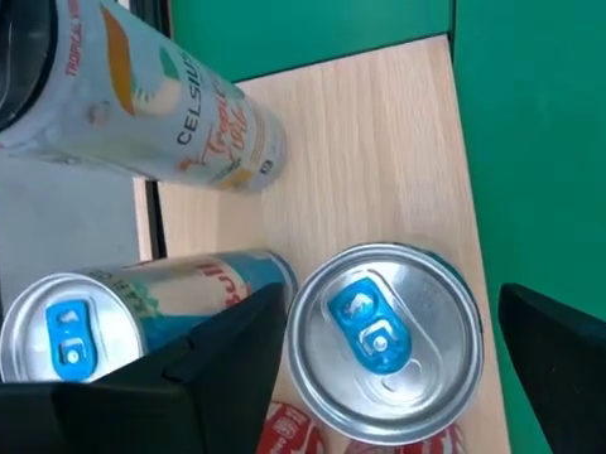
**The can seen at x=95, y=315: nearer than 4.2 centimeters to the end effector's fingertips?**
No.

